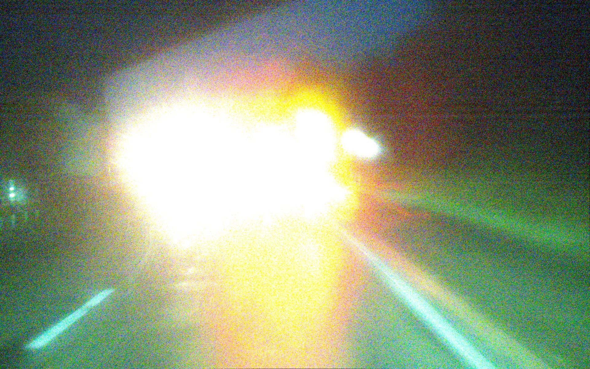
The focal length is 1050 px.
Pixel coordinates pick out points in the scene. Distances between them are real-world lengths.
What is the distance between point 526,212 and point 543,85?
1233 cm

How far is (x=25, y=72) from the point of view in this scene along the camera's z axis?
41.3 meters

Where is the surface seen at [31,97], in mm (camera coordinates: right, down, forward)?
(-12421, -3944, 50080)

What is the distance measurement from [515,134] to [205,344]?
30.2m

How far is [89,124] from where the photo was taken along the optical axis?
4307 cm

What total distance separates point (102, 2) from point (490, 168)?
1299cm

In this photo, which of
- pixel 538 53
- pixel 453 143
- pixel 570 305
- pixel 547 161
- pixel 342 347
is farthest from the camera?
pixel 453 143

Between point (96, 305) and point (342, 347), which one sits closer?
point (342, 347)

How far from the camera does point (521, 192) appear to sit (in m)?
29.1

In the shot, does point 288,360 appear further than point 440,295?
No

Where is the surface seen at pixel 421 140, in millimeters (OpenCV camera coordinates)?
(6684, -2068, 54902)

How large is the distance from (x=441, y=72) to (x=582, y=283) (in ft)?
136

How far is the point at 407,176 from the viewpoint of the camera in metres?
54.6

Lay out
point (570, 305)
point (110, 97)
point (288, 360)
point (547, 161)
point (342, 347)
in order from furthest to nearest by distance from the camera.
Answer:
1. point (110, 97)
2. point (547, 161)
3. point (570, 305)
4. point (342, 347)
5. point (288, 360)

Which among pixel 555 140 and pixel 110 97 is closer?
pixel 555 140

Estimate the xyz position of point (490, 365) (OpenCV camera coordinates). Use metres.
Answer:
(1.46, 1.35, 7.76)

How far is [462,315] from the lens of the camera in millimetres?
10340

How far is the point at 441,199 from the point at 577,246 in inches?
576

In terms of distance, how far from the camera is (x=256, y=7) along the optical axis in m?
28.6

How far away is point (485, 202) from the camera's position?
28074 mm

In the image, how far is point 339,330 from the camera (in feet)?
30.8

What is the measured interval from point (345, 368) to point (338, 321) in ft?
8.20

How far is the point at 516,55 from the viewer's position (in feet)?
129
